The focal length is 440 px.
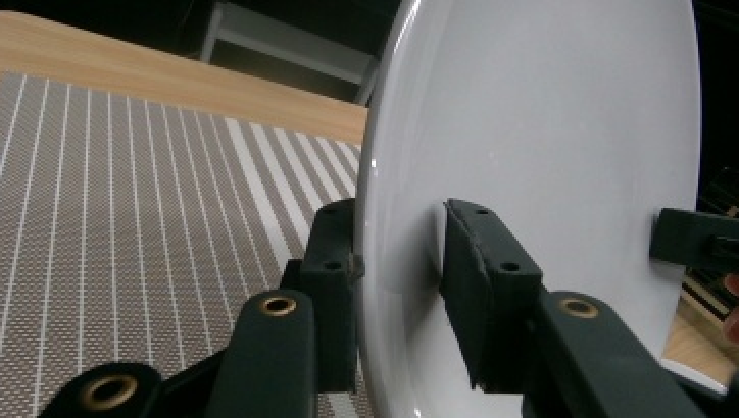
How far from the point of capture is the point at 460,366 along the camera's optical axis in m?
0.11

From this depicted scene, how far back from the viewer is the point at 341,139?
46.1 centimetres

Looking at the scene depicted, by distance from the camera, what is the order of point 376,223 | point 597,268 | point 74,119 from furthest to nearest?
1. point 74,119
2. point 597,268
3. point 376,223

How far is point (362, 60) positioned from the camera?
2.04 meters

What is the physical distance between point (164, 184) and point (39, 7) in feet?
5.68

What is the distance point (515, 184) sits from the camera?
14.1cm

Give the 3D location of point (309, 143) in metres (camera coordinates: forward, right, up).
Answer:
(0.420, -0.057, 0.062)

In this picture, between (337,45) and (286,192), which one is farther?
(337,45)

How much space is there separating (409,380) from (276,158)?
11.85 inches

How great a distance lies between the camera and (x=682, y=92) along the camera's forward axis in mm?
195

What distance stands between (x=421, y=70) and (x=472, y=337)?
0.179ft

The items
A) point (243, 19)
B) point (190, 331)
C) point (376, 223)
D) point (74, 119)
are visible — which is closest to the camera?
point (376, 223)

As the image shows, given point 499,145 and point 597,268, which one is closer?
point 499,145

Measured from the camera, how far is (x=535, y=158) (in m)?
0.15

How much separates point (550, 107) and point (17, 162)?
0.885 ft

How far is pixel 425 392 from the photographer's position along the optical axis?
0.10 m

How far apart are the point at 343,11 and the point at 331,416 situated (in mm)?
2015

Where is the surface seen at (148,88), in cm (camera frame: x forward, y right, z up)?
(36.7, -18.6, 10.1)

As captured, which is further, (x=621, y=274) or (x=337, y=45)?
(x=337, y=45)

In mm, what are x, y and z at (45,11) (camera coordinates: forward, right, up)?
(1508, -1122, 687)

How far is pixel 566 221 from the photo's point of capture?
0.17 metres

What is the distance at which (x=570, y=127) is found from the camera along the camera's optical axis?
163 mm

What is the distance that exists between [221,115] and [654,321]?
0.34 metres
